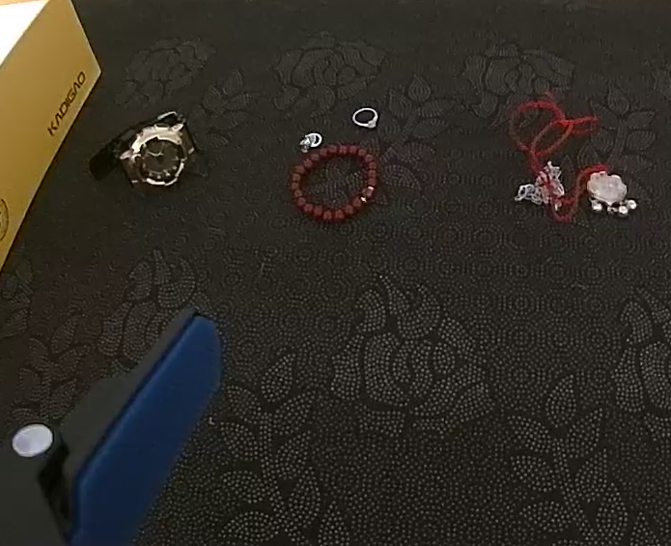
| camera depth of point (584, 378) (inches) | 13 |
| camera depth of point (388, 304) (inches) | 15 |
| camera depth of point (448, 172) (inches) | 16 |
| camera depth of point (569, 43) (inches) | 19 |
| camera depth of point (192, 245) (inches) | 17 |
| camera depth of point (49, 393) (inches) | 15 |
